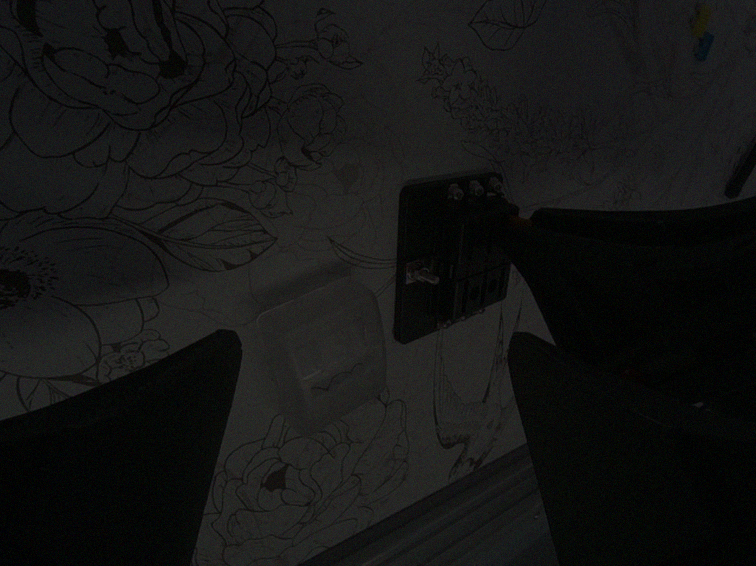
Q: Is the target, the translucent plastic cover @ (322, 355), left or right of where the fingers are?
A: left
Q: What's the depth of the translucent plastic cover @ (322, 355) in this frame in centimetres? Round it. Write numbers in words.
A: nineteen centimetres
